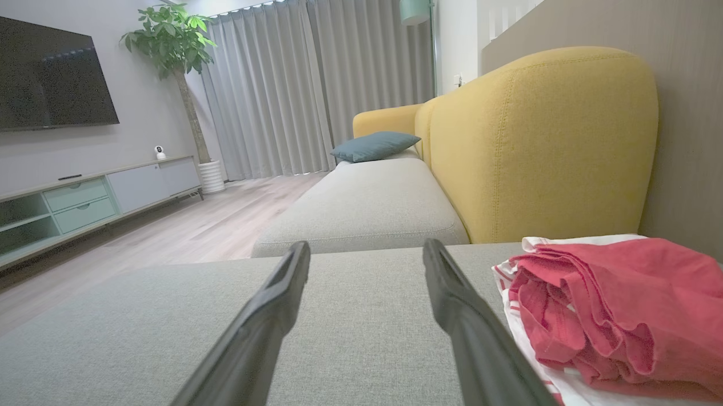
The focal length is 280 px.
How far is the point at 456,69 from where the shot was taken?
2312 millimetres

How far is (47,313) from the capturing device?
1.439ft

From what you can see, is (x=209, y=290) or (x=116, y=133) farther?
(x=116, y=133)

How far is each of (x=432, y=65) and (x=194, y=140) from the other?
297.3 cm

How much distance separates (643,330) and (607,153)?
46.2cm

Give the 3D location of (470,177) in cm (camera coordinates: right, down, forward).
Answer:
(25.8, -5.9, 67.0)

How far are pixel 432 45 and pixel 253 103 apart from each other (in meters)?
2.378

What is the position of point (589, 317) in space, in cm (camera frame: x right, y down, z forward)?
(15.9, 8.0, 18.4)

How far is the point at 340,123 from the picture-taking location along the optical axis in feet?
12.546

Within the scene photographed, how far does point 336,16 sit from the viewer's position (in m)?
3.505

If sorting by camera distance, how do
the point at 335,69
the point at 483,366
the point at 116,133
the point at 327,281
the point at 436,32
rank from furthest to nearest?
the point at 335,69
the point at 436,32
the point at 116,133
the point at 327,281
the point at 483,366

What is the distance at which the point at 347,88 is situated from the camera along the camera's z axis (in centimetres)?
369.6

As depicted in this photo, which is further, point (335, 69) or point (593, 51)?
point (335, 69)

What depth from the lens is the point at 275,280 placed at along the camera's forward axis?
89 mm

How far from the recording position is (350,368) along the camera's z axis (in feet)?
0.790

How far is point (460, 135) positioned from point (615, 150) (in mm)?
347

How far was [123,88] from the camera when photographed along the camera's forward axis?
8.647 feet

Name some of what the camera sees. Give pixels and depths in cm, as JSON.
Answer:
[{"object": "plant", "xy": [171, 37], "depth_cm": 289.6}, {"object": "TV cabinet", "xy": [82, 201], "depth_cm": 188.7}, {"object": "garment", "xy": [614, 313], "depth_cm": 17.2}, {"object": "blue pillow", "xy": [374, 145], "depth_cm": 180.0}]
